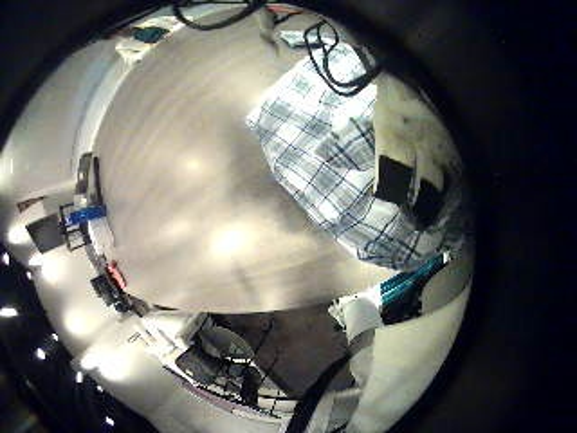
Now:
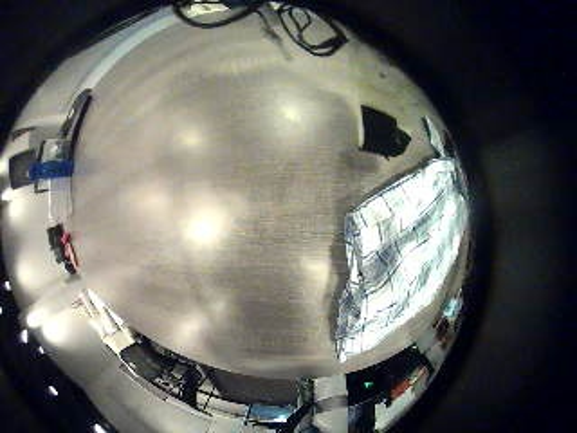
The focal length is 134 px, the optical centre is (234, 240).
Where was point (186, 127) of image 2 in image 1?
[165, 154]
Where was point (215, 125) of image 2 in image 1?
[175, 147]
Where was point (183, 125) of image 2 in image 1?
[163, 154]
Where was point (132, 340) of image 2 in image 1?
[186, 347]
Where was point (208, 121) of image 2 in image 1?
[172, 147]
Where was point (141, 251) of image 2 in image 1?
[164, 227]
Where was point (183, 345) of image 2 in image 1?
[205, 296]
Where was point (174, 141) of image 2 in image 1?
[163, 163]
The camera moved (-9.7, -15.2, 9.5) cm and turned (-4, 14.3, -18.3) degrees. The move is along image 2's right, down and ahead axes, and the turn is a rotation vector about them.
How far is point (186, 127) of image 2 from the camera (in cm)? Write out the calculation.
Same point in image 1: (165, 154)
Lens distortion: too large to triangulate
Depth: about 12.4 cm
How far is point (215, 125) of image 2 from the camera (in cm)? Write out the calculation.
Same point in image 1: (175, 147)
Lens distortion: too large to triangulate
Depth: about 11.5 cm
